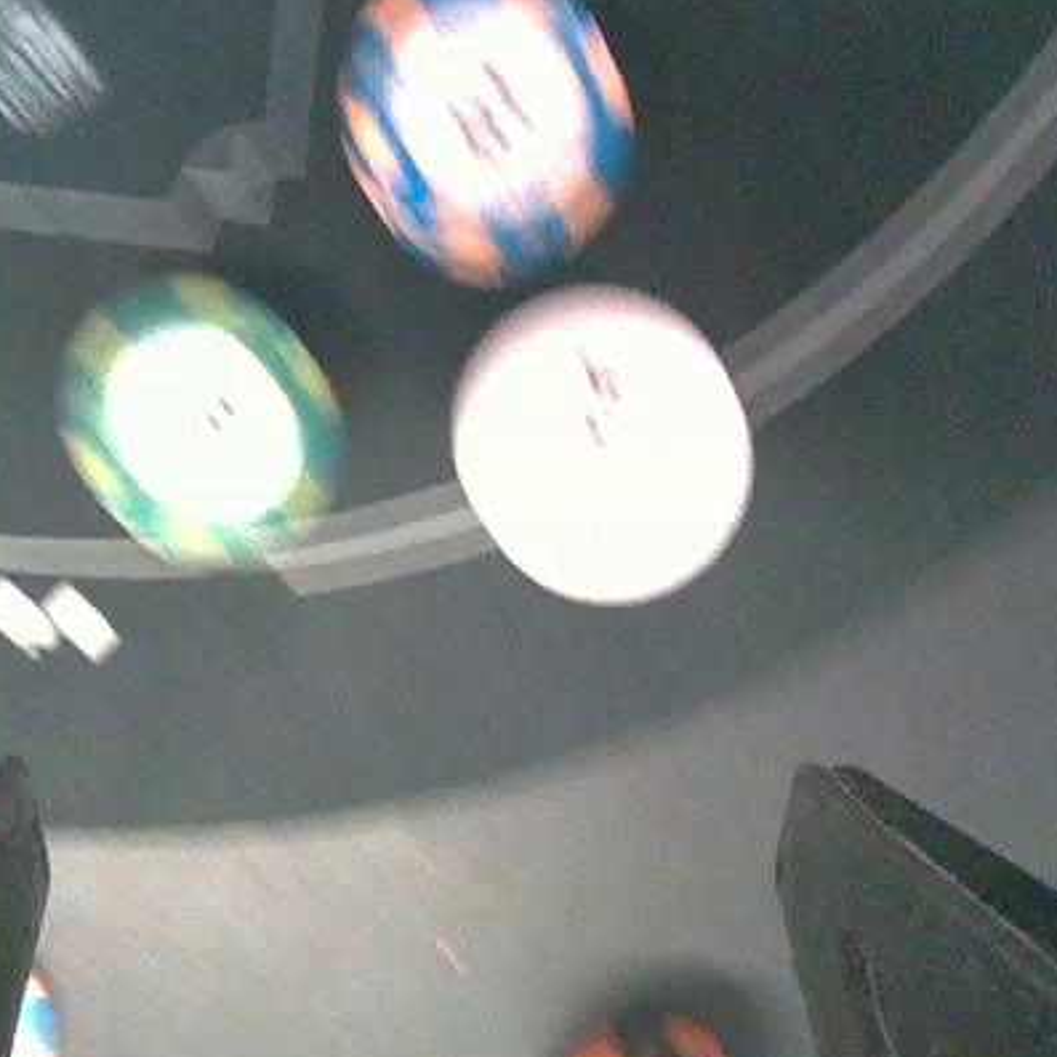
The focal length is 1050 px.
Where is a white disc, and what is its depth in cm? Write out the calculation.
Position in the image: (603, 445)
Edges: (521, 310), (686, 584)
Apparent size = sqrt((686 - 521)^2 + (584 - 310)^2) = 320 px
Physical size ≈ 5.4 cm
Depth = focal length * physical size / apparent size = 1050 * 5.4 / 320 = 17.7 cm
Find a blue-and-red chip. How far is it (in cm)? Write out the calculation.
Position in the image: (485, 113)
Edges: (355, 180), (610, 52)
Apparent size = sqrt((610 - 355)^2 + (180 - 52)^2) = 285 px
Physical size ≈ 4.3 cm
Depth = focal length * physical size / apparent size = 1050 * 4.3 / 285 = 15.8 cm
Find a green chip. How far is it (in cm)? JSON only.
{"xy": [203, 416], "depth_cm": 16.2}
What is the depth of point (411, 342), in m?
0.18
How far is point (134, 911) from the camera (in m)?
0.19
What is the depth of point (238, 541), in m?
0.17
